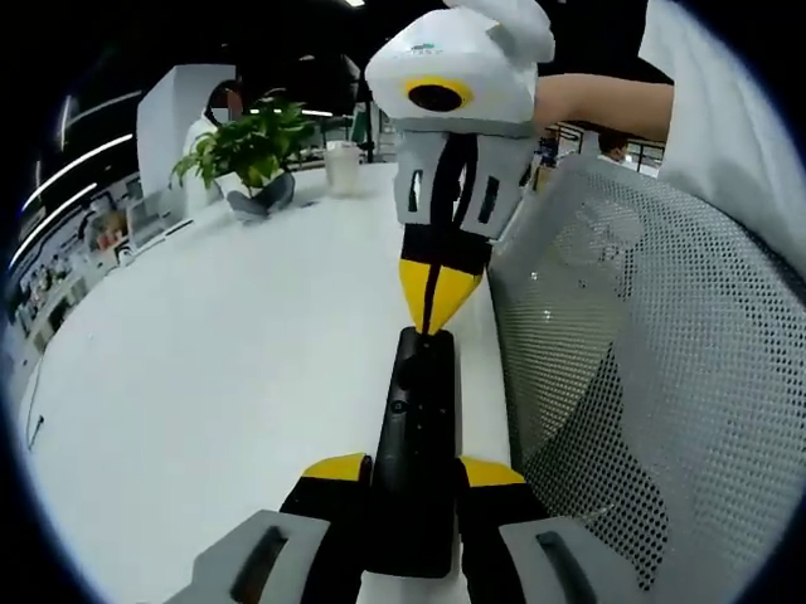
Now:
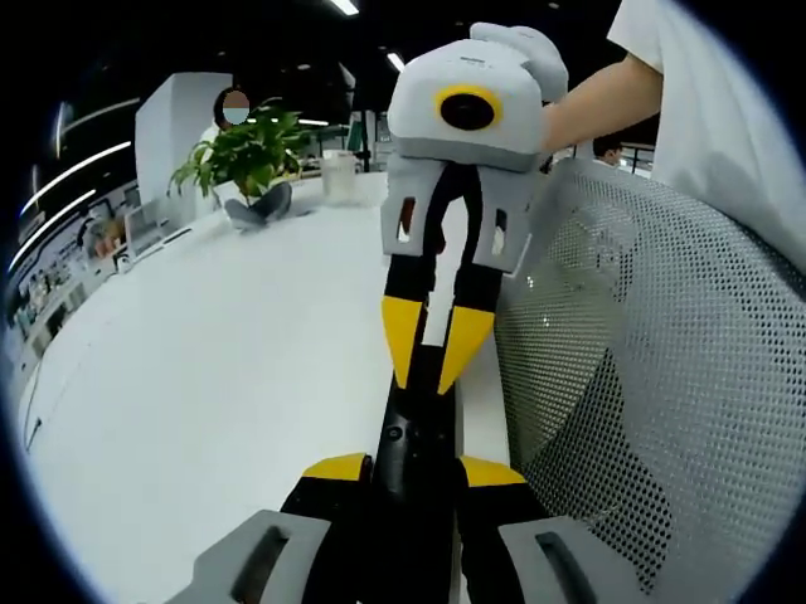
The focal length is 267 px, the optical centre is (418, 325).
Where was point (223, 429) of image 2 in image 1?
[225, 423]
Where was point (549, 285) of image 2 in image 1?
[552, 279]
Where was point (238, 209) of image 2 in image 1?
[241, 200]
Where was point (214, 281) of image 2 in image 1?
[217, 273]
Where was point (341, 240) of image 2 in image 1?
[344, 232]
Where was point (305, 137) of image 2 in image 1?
[308, 128]
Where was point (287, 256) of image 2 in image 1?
[290, 247]
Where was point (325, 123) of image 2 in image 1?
[329, 114]
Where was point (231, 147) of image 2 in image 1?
[233, 139]
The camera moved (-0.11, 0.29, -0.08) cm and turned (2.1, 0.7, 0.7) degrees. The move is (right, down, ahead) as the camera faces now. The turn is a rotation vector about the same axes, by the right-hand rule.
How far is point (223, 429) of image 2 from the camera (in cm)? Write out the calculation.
In image 1: (225, 423)
Lens distortion: too large to triangulate
Depth by eye ≈ 13.0 cm
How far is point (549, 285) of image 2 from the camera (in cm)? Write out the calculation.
In image 1: (552, 279)
Lens distortion: too large to triangulate
Depth by eye ≈ 20.0 cm
